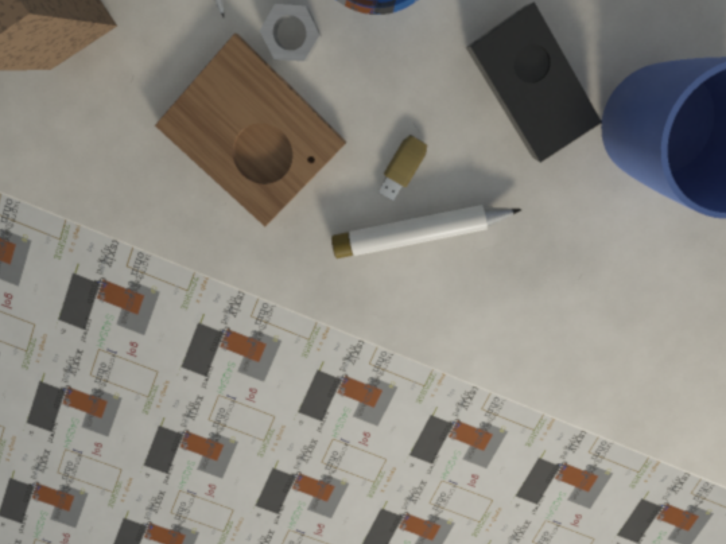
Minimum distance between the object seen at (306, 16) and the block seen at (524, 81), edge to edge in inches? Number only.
4
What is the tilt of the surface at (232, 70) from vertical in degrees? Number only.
90
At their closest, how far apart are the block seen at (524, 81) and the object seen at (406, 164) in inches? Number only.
2
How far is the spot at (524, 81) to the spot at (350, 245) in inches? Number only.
6
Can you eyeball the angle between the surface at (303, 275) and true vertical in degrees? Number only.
90
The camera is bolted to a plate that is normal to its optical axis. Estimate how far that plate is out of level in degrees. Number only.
18
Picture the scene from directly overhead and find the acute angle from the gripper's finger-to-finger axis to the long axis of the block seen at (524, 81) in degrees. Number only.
56
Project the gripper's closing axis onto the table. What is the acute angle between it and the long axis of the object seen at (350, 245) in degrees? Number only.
11
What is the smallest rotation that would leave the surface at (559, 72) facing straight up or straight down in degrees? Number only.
0
